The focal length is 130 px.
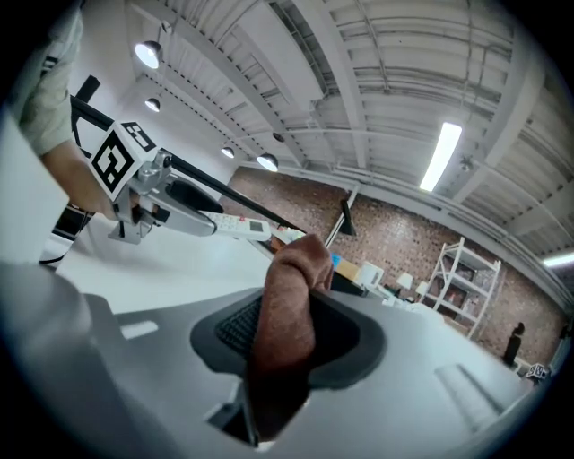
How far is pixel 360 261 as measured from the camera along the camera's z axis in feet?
8.066

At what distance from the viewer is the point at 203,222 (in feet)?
0.509

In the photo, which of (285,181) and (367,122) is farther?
(285,181)

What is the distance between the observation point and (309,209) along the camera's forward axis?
3.450 metres

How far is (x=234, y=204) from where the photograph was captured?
540.8cm

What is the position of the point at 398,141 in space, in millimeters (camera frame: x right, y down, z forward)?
(1793, -1353, 1635)

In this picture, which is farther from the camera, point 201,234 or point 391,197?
point 391,197

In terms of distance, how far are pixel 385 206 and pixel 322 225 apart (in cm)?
145.8

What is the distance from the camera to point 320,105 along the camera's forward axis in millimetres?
1834

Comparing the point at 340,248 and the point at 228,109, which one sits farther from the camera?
the point at 228,109

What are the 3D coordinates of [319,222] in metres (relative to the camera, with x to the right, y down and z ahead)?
(0.745, -0.028, 3.203)

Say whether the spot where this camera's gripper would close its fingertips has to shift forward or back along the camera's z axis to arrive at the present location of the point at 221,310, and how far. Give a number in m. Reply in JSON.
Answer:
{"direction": "back", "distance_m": 0.043}

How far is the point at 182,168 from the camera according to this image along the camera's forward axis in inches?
28.02

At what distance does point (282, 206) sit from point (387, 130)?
3083 millimetres

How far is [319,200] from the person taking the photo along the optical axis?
11.116 ft

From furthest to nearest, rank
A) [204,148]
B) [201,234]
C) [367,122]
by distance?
[204,148], [367,122], [201,234]

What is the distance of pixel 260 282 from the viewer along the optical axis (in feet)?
1.172

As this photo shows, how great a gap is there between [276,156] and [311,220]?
302.7 cm

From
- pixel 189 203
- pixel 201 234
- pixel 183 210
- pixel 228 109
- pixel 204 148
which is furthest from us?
pixel 204 148

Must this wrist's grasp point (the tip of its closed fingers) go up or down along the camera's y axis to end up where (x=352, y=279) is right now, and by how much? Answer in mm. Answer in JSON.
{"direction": "down", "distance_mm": 236}

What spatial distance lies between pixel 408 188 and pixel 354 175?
3.682 feet

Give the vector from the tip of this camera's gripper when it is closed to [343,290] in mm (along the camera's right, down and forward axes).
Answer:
(280, 280, 507)

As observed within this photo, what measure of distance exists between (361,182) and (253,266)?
327.4 centimetres

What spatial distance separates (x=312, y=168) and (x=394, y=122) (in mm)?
2616

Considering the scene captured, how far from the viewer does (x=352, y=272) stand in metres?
0.648

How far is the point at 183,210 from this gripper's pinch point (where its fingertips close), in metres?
0.142

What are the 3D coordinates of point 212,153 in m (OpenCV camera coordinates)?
(-3.303, -3.027, 4.987)
